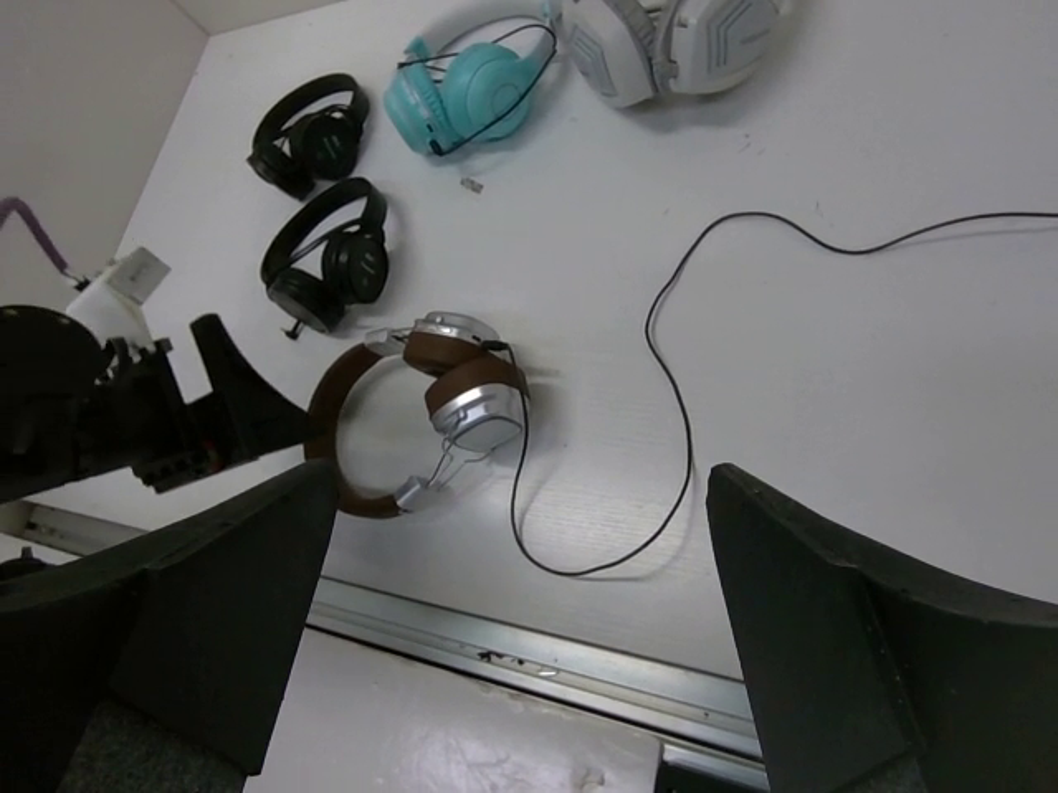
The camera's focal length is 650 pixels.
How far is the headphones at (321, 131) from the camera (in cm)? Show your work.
Physical size: about 14.9 cm
Edge pixels: (266, 181), (364, 93)
Size in pixels = sqrt((364 - 266)^2 + (181 - 93)^2) = 132 px
Depth = focal length * physical size / size in pixels = 650 * 14.9 / 132 = 73.4 cm
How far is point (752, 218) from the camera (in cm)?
50.1
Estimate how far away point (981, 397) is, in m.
0.399
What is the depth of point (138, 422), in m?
0.392
